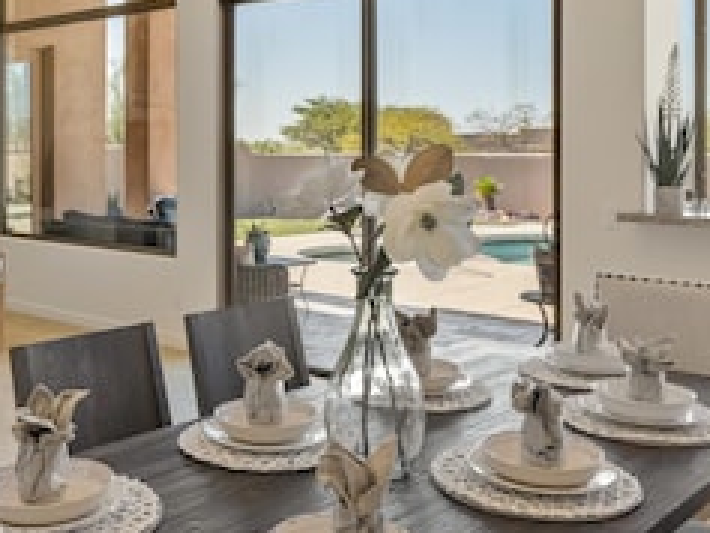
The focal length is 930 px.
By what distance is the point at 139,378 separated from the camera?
2239 mm

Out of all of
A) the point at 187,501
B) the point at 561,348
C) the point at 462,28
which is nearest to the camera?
the point at 187,501

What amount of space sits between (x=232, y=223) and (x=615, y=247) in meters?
2.49

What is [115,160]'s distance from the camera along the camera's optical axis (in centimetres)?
656

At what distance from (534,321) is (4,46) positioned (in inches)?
189

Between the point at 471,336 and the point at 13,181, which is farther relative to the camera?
the point at 13,181

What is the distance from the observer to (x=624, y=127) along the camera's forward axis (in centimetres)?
409

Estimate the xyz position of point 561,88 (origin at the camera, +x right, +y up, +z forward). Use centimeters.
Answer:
(91, 81, 429)

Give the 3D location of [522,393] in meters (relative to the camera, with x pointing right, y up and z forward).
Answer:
(0.30, -0.23, 1.77)

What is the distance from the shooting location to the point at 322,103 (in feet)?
17.6

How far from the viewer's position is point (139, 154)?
6.39 metres

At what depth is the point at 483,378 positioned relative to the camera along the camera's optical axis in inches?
101

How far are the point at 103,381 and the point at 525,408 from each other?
98 cm

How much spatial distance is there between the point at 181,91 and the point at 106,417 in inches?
160

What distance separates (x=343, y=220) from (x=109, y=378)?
0.82 metres

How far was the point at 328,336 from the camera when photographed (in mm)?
5652

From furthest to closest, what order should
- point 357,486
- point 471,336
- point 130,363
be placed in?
point 471,336, point 130,363, point 357,486

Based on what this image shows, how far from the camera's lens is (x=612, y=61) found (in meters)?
4.09

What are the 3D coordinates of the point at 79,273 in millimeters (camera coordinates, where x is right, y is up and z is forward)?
(-2051, -51, 6752)

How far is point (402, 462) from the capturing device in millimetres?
1748

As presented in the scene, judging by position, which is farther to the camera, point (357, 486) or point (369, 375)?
point (369, 375)

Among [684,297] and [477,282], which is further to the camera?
[477,282]

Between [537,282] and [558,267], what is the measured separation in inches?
18.1
